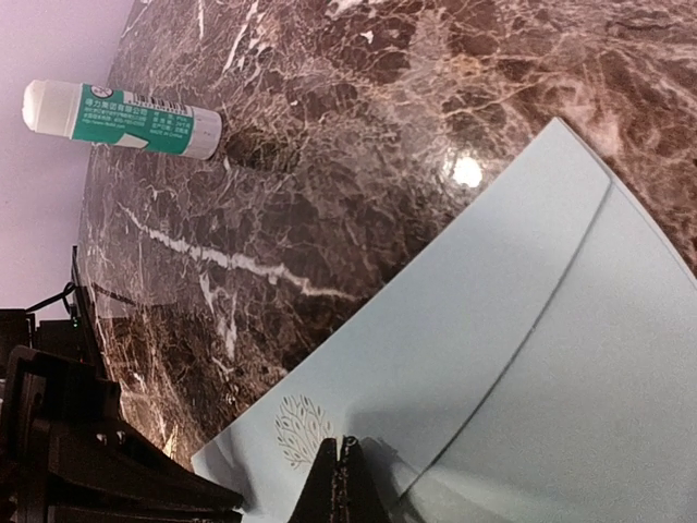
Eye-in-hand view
From the camera, pixel 130,352 is more distant than pixel 317,101 by 0.14m.
Along the camera's viewing axis, pixel 169,183 is 0.20m out.
The distance separating pixel 52,101 and pixel 168,338 is roughly 0.14m.
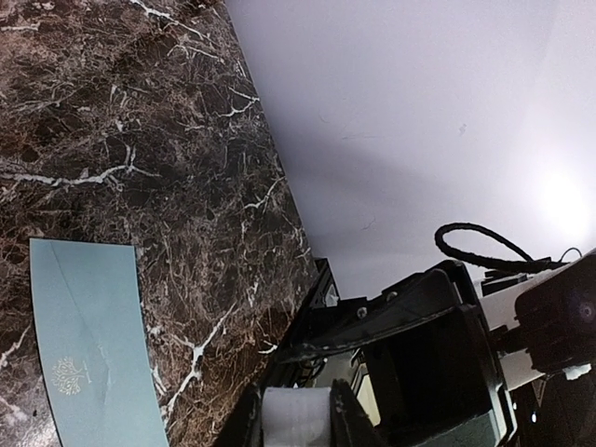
From the camera, pixel 350,255 is more distant than pixel 72,145 by 0.53m.
Along the camera's viewing axis, pixel 233,105 is 0.53m out.
The distance separating pixel 350,255 and pixel 561,156 is roughly 0.56m.
